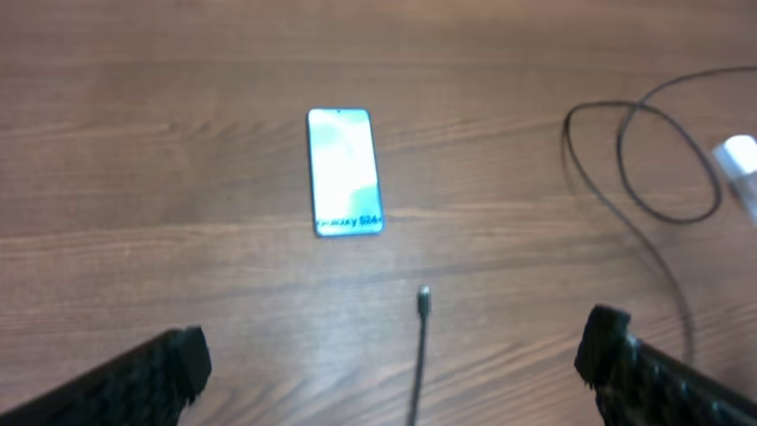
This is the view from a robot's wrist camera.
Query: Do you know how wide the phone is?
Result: Approximately 7.4 cm.
